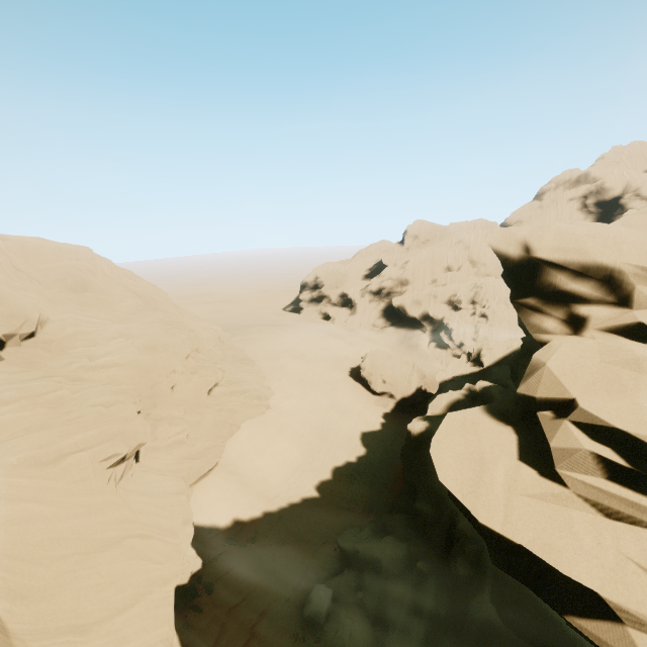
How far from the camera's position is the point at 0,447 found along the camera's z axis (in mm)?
12312

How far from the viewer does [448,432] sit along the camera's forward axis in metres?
5.59

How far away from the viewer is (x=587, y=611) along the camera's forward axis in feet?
12.3

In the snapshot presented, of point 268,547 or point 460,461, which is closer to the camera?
point 460,461

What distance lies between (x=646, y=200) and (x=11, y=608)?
4510 inches

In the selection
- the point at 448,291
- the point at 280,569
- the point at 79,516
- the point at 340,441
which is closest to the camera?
the point at 79,516

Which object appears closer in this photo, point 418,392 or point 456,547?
point 456,547

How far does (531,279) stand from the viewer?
6.38 m

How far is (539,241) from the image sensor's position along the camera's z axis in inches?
245

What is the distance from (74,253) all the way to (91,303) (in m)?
6.43

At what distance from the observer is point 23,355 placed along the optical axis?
19.0 metres

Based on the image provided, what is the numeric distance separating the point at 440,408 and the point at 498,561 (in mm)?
19805

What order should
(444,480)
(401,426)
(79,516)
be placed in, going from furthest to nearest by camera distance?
(401,426) → (79,516) → (444,480)

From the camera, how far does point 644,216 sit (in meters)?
6.98

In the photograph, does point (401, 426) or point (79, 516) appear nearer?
point (79, 516)

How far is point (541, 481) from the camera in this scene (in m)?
4.45

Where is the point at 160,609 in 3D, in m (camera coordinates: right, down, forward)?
(-5.83, 10.19, 11.55)

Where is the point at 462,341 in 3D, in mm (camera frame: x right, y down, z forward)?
(25177, 3204, 58594)

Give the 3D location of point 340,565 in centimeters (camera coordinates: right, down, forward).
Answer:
(103, 1491, 1992)

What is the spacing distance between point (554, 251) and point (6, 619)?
15176 mm

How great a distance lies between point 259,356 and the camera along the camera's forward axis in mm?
51250

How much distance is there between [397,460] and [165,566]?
79.6 feet

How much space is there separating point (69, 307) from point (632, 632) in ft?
103
